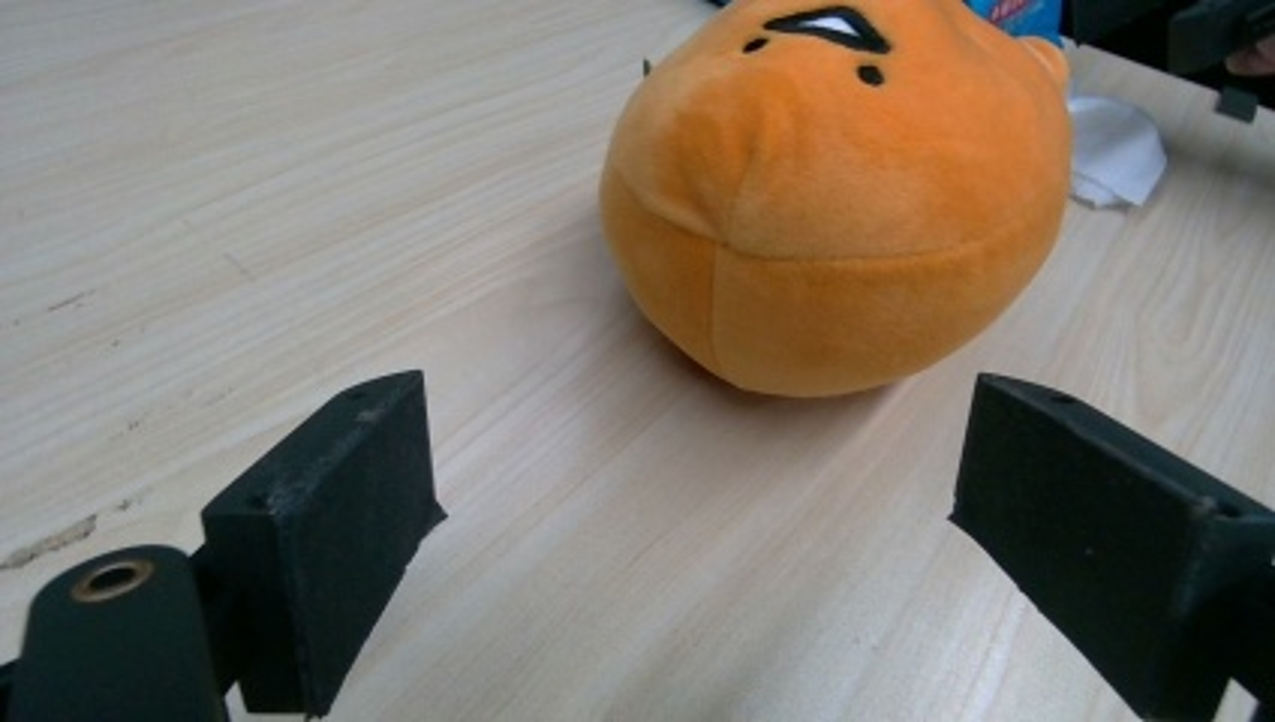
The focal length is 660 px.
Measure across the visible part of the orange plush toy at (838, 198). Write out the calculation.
Real size ≈ 11.1 cm
Opposite edges: (602, 198), (1063, 198)
Size in pixels = 1063 - 602 = 461 px
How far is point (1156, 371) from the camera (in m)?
0.235
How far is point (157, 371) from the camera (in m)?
0.187
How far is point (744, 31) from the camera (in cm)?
15.0
